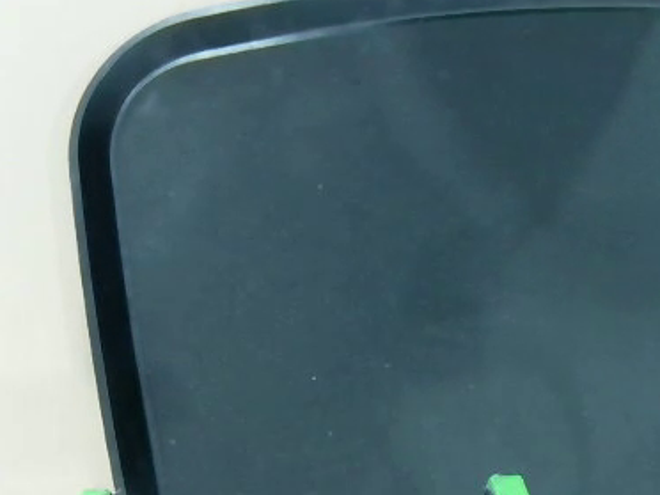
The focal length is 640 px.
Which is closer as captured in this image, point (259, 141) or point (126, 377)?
point (126, 377)

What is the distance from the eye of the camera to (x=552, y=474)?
0.778 ft

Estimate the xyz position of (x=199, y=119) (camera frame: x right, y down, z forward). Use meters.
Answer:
(-0.055, -0.055, 0.267)

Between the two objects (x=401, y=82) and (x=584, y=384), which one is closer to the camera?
(x=584, y=384)

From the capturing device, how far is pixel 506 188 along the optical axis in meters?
0.263

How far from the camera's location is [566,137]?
0.269m

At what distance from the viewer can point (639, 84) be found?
0.277m

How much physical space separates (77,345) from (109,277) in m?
0.033

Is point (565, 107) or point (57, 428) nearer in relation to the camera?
point (57, 428)

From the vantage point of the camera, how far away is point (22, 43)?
281mm

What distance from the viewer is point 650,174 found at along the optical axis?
10.49 inches

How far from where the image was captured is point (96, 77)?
259 millimetres

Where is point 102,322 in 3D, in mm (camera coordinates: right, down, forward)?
(-88, 28, 237)

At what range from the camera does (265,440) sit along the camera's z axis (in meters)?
0.239

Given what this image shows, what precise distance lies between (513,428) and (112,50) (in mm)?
242

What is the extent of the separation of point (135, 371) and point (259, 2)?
0.166 metres

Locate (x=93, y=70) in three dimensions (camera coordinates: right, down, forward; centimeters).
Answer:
(-10.8, -8.5, 27.8)

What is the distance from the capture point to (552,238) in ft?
0.849

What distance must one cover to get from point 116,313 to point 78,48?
5.17 inches

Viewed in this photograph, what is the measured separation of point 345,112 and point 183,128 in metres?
0.068

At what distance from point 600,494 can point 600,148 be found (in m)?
0.149
